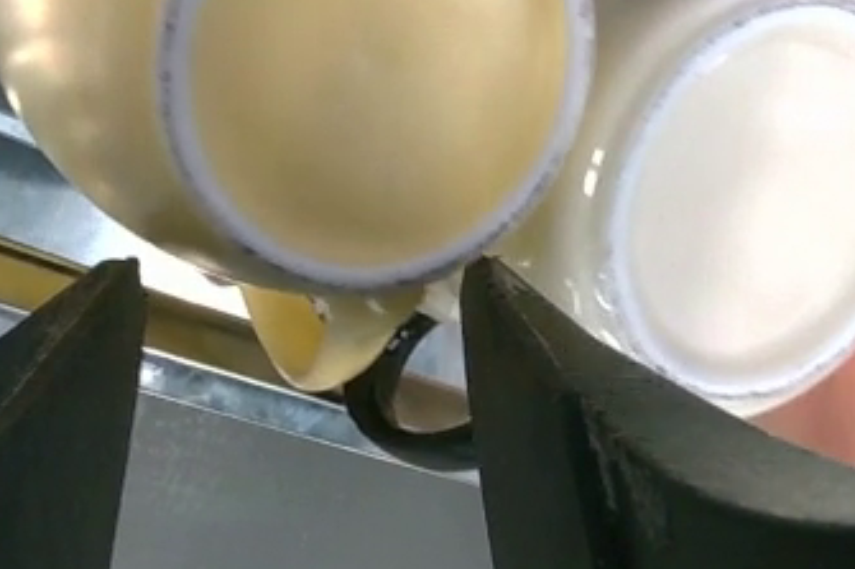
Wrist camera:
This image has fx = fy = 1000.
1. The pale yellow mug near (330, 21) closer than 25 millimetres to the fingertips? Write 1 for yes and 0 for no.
0
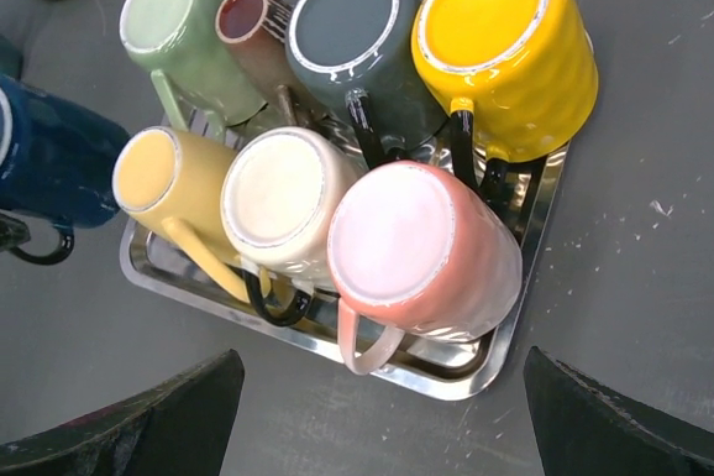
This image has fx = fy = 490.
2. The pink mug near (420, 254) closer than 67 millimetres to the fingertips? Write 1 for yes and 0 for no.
0
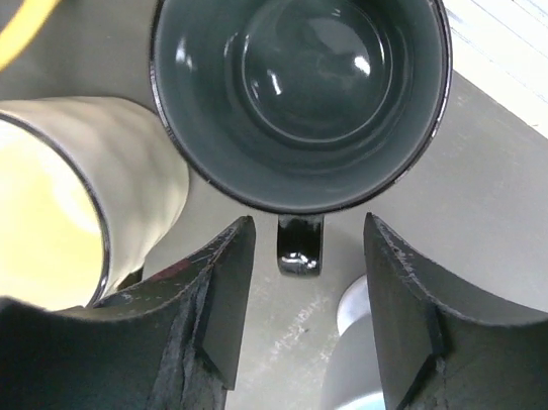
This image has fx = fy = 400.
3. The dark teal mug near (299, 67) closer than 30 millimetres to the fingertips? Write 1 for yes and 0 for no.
0
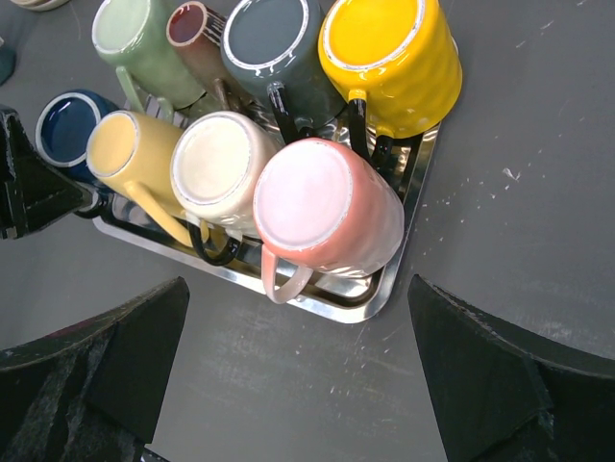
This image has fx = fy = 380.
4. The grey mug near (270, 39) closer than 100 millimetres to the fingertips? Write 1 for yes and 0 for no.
0
